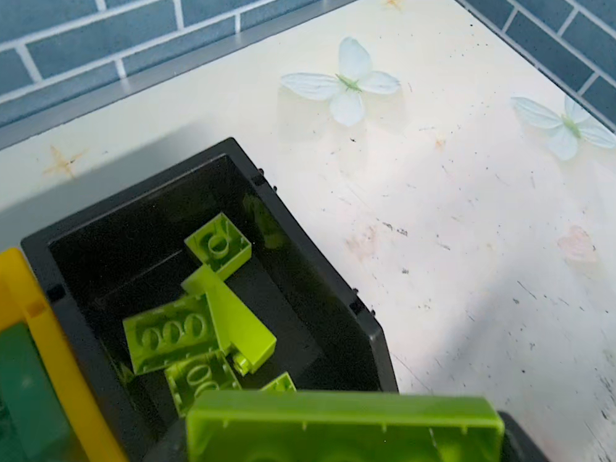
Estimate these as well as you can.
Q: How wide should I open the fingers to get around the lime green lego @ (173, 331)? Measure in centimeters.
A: 3.1 cm wide.
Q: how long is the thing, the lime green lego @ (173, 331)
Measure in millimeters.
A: About 53 mm.
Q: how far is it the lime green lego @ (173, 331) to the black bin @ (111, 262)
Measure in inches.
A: My estimate is 2.2 in.
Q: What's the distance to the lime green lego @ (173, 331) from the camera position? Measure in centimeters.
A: Approximately 24.2 cm.
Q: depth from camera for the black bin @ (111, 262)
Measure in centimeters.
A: Estimated at 24.9 cm.
